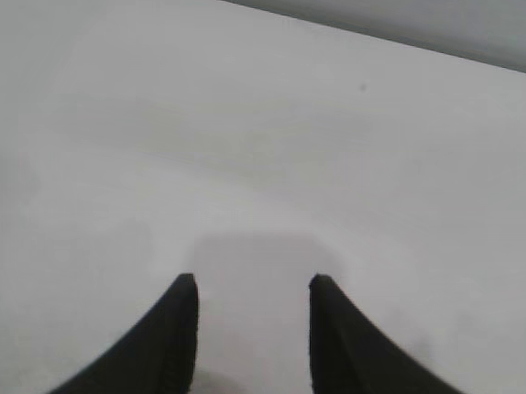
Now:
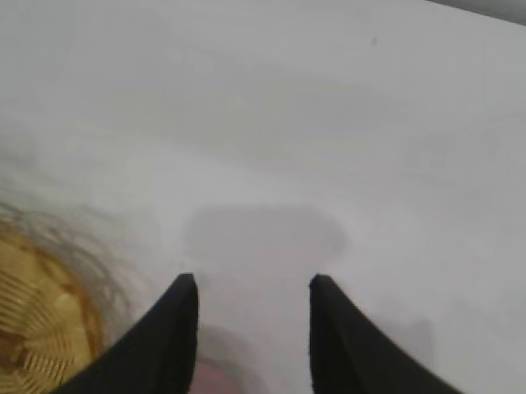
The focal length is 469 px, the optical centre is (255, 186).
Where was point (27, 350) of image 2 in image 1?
out of view
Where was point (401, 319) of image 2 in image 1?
hidden
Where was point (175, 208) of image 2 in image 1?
[152, 269]
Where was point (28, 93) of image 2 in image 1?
[7, 153]
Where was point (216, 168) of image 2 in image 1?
[194, 227]
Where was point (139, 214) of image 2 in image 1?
[115, 276]
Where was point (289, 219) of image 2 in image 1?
[267, 279]
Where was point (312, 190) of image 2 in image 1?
[291, 249]
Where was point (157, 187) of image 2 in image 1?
[133, 248]
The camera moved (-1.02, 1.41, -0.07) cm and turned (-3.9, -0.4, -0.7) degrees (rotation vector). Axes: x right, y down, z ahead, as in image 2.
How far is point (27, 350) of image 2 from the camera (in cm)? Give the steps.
In image 1: out of view, so can't triangulate
Estimated depth ≈ 22.4 cm
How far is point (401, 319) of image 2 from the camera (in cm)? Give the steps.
In image 1: hidden, so can't triangulate
Estimated depth ≈ 23.1 cm
